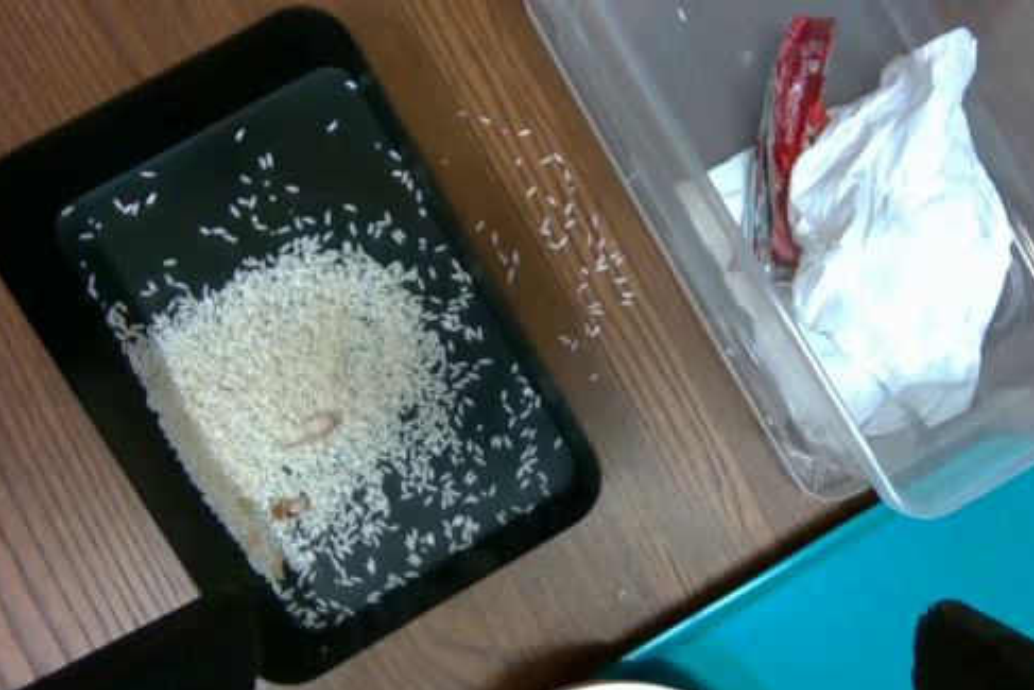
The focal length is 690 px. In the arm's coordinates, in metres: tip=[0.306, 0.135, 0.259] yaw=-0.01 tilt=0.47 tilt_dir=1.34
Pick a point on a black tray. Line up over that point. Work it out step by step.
Black tray: pixel (151, 130)
Spot straight below the gripper: (532, 451)
Offset right in the picture ≈ -0.187 m
Offset up in the picture ≈ 0.155 m
Picture right, in the arm's axes = (cos(yaw), sin(yaw)) = (cos(-0.01), sin(-0.01)) = (1.000, -0.010)
Picture up, in the arm's axes = (-sin(yaw), cos(yaw)) = (0.010, 1.000)
Move = offset right * picture right + offset up * picture up = -0.187 * (1.000, -0.010) + 0.155 * (0.010, 1.000) = (-0.185, 0.157) m
Goal = tip + move = (0.306, 0.135) + (-0.185, 0.157) = (0.121, 0.292) m
Distance to move = sqrt((-0.185)^2 + 0.157^2) = 0.243 m
Already lined up (within 0.02 m)? 0.243 >= 0.02, so no
